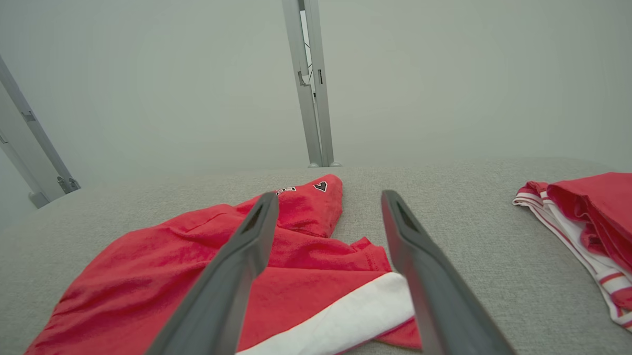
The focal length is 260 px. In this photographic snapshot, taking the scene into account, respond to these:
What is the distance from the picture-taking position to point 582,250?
224 millimetres

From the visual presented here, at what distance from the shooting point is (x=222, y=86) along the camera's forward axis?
28.37 inches

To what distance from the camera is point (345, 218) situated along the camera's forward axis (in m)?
0.31

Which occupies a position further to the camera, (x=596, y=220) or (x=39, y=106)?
(x=39, y=106)

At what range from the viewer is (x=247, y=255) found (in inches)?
3.07

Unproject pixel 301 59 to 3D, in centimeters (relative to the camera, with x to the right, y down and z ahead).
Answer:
(-3.7, -29.7, 65.5)

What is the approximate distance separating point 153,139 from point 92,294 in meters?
0.79

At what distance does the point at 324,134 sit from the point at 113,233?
20.93 inches

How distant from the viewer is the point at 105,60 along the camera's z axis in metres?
0.74

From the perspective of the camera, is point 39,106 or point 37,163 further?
point 37,163

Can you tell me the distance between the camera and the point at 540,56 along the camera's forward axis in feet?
1.83

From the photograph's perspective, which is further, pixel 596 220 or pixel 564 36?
pixel 564 36

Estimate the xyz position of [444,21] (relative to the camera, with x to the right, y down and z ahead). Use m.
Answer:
(0.286, -0.348, 0.563)

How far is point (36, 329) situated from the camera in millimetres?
237

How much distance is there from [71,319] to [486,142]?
81.8 cm

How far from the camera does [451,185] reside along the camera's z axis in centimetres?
35.6

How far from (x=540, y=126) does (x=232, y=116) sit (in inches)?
32.15

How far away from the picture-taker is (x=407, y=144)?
0.71m

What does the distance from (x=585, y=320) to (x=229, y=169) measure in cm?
83.2

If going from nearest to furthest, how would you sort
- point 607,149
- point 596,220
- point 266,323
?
point 266,323 < point 596,220 < point 607,149

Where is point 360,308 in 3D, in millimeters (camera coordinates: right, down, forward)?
(33, 95, 187)

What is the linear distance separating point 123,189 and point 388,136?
0.62 m

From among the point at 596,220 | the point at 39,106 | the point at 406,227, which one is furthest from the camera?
the point at 39,106
